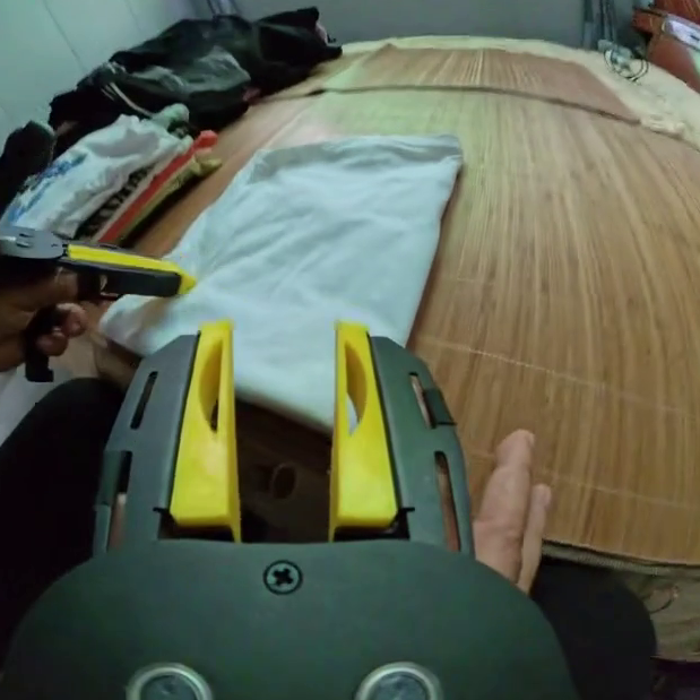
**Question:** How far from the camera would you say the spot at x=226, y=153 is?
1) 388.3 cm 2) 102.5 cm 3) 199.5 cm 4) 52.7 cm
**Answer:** 4)

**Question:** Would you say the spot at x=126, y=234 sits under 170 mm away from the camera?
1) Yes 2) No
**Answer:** 2)

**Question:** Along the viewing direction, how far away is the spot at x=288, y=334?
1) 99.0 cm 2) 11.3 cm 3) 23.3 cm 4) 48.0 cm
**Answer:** 3)

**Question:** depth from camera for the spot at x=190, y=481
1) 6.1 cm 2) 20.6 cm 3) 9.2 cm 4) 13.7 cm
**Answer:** 1)

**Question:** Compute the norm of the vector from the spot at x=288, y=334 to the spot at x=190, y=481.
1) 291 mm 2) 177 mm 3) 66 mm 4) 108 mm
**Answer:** 2)

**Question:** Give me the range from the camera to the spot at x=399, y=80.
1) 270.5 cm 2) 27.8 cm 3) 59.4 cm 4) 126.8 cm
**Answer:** 3)

